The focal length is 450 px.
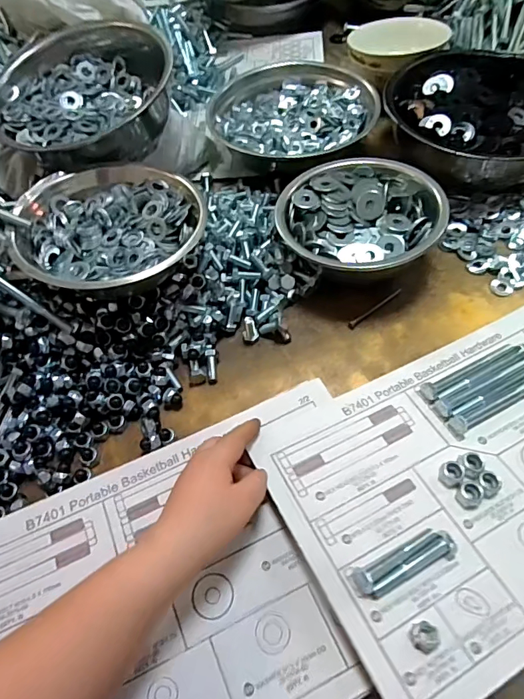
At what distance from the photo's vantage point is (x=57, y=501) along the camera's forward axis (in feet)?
1.245

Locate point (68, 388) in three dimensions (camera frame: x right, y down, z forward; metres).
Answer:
(-0.185, 0.037, 0.425)

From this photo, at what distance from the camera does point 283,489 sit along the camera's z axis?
359mm

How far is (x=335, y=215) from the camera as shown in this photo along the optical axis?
495 millimetres

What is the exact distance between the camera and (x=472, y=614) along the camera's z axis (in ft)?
1.030

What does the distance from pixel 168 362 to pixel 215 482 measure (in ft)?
0.567

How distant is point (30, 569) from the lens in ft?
1.136

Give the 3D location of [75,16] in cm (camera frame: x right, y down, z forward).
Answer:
(-23.4, -41.7, 55.9)

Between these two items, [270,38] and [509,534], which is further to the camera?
[270,38]

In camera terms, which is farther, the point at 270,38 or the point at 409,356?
the point at 270,38

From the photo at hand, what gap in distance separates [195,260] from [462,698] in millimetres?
419

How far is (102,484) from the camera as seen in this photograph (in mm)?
388

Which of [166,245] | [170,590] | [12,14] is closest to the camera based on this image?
[170,590]

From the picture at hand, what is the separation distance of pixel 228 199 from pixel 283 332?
212 mm

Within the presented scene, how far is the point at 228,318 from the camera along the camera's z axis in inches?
18.68

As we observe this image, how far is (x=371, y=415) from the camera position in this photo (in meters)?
0.406

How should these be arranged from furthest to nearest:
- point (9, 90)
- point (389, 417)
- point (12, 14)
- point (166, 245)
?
point (12, 14)
point (9, 90)
point (166, 245)
point (389, 417)

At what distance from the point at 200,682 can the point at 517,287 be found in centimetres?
47.4

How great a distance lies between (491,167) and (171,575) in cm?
56.3

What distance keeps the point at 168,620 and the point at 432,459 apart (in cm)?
24.4

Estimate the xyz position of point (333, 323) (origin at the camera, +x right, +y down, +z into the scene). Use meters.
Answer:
(0.076, -0.028, 0.483)

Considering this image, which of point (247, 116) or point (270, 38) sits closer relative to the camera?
point (247, 116)

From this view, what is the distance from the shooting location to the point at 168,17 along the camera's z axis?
761mm
